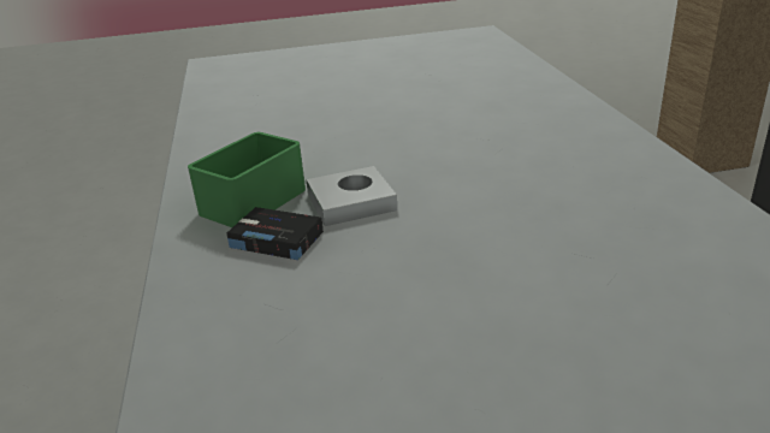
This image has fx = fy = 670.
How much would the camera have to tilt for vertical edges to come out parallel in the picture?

30°

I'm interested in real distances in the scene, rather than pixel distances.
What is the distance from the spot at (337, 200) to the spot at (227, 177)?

10.1 cm

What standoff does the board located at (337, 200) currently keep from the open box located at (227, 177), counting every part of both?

0.8 cm

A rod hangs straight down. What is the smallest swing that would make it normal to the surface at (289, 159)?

90°

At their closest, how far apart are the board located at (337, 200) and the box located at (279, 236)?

1.0 cm

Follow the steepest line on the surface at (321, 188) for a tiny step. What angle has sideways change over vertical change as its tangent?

90°

